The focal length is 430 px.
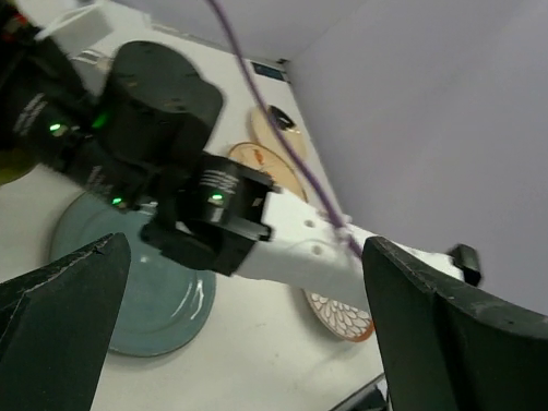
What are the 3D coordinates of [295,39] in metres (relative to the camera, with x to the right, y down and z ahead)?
(0.050, -0.392, 1.005)

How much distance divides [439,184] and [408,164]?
0.076 meters

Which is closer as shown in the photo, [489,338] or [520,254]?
[489,338]

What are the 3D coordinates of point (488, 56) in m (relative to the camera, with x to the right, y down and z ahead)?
(0.396, -0.276, 0.793)

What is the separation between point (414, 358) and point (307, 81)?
101.4 centimetres

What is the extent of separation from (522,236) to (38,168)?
778 millimetres

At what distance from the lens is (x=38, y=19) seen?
23.27 inches

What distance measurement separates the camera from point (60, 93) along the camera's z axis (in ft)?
0.891

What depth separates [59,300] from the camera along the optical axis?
99 millimetres

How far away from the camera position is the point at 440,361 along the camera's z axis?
8.7 cm

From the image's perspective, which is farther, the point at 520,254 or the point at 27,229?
the point at 520,254

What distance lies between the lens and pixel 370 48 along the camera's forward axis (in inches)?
37.17

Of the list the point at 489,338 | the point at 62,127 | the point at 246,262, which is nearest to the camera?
the point at 489,338

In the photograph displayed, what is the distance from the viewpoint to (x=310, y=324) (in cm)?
71.8

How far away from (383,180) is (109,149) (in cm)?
76.3

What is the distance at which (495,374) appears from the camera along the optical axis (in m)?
0.067

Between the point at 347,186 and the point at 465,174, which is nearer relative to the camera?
the point at 465,174

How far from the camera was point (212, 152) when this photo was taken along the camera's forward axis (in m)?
0.726

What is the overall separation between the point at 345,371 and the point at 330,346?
50mm

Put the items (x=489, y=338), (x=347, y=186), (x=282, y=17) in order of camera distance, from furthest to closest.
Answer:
(x=347, y=186) → (x=282, y=17) → (x=489, y=338)

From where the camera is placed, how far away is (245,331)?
0.616m

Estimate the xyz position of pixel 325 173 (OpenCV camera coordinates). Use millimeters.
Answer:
(123, -76, 1027)

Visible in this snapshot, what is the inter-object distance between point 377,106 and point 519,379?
36.65 inches
